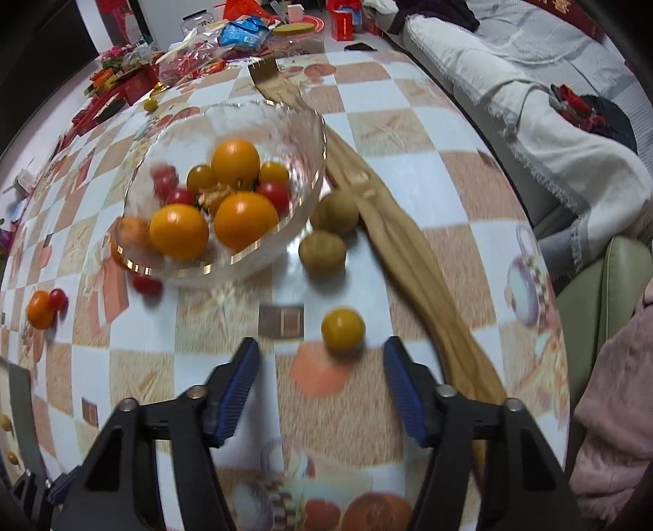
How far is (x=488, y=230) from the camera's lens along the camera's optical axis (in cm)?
13.4

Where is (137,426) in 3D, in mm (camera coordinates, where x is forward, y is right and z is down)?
(53, -58, 47)

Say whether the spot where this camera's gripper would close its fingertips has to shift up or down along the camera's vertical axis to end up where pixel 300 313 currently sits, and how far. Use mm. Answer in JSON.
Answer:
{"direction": "up", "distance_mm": 18}

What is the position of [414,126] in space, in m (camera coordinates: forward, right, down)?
(0.174, 0.080, -0.130)

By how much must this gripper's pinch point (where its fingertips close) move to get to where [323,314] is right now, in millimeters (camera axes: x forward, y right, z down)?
(2, 0, -18)

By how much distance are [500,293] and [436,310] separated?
0.049 m

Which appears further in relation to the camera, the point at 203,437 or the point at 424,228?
the point at 424,228

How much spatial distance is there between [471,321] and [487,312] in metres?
0.012

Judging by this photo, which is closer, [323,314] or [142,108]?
[323,314]

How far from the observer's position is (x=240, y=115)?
0.455 ft

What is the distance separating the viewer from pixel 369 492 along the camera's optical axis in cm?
9.5

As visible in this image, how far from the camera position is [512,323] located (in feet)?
0.372

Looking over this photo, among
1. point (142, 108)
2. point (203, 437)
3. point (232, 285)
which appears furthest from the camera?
point (142, 108)

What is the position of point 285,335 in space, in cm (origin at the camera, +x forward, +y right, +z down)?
(12.8, -1.8, 2.9)

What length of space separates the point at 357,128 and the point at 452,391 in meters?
0.197

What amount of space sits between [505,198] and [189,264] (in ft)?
0.727

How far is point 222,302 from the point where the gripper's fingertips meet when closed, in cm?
6.2

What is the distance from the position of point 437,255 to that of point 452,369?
0.065 metres

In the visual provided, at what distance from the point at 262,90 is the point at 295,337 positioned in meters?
0.256

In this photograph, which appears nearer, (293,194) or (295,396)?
(295,396)

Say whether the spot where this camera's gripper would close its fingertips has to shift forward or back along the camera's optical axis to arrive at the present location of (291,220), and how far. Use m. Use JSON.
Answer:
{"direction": "back", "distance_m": 0.026}

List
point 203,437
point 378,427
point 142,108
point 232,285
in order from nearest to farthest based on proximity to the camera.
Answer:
point 203,437 → point 378,427 → point 232,285 → point 142,108

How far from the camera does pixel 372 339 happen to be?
0.411 ft

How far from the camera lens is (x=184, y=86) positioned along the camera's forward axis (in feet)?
0.829

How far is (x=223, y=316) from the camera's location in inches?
5.22

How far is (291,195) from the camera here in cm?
14.7

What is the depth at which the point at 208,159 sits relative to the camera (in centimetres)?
15.5
